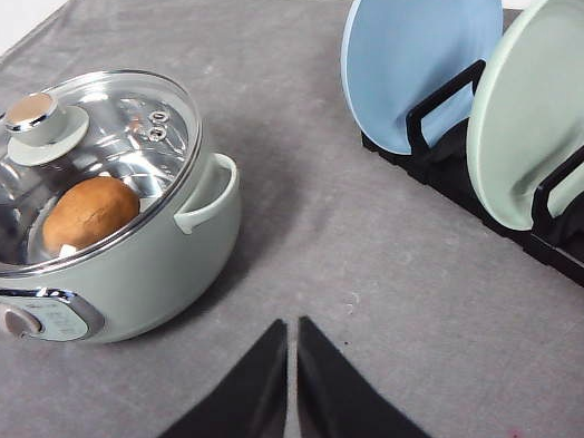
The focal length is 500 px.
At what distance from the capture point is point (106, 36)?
870mm

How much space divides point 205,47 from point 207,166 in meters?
0.42

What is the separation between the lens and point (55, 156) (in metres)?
0.40

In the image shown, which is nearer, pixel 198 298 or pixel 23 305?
pixel 23 305

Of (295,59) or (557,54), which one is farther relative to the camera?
(295,59)

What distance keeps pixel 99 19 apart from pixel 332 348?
0.97m

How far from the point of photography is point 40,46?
89.6 cm

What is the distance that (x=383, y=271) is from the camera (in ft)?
1.54

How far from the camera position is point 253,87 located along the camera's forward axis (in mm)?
689

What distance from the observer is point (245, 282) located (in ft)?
1.61

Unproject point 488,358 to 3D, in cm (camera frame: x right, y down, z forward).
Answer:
(15.6, 11.0, 40.2)

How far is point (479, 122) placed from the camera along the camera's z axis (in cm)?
35.6

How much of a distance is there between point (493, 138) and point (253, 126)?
326 millimetres

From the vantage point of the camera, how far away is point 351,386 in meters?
0.09

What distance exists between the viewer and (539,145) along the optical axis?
1.449ft

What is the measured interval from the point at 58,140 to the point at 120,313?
0.15 m

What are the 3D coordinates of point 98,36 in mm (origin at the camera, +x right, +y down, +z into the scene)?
(-335, -317, 875)

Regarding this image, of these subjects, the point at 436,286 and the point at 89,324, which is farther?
the point at 436,286

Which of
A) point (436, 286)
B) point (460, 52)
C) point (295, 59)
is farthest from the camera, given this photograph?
point (295, 59)

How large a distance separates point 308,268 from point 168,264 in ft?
0.45

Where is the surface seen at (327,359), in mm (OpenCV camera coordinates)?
(7, 28, 102)

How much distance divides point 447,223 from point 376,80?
15.4 cm

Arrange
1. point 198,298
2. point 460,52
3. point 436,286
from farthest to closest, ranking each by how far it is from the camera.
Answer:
point 460,52 > point 198,298 > point 436,286
